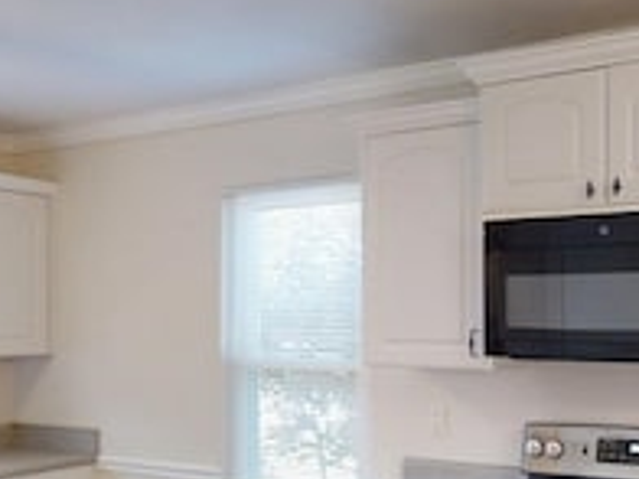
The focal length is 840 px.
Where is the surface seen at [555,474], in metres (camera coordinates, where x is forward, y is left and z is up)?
(2.51, -0.76, -0.75)

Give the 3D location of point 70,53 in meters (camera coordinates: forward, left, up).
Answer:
(3.19, 0.79, 0.61)

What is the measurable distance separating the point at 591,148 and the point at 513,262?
1.31 ft

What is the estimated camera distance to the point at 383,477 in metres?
3.03

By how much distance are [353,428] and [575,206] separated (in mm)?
1429

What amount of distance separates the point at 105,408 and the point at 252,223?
3.85ft

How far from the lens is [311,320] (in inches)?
136

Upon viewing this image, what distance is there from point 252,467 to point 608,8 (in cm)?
231

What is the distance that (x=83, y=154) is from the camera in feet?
14.2

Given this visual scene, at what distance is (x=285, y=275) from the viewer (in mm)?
3561

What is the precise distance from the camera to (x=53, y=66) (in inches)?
132

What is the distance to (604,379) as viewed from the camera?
2520mm

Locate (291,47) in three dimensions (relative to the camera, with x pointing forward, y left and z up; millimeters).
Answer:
(2977, 51, 630)

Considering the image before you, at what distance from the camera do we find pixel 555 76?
2352 mm

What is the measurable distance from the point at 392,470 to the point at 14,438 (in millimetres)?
2223

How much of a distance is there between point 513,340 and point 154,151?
2144 mm

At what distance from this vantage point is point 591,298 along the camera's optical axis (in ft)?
7.35

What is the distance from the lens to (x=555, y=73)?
92.6 inches

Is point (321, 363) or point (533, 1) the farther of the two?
point (321, 363)
